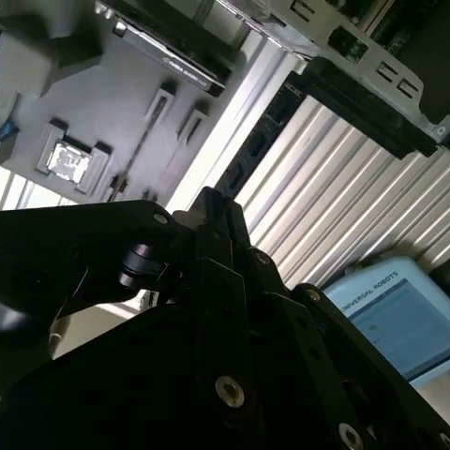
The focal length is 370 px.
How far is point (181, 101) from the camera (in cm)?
34.9
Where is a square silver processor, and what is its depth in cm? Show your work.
Position in the image: (68, 163)
Edge pixels: (52, 154), (85, 171)
Span in pixels = √((85 − 52)² + (171 − 154)²) = 37 px
Physical span ≈ 3.6 cm
Depth = focal length × physical span / span in pixels = 370 × 3.6 / 37 = 36.0 cm
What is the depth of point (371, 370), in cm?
9.1
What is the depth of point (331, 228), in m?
0.428
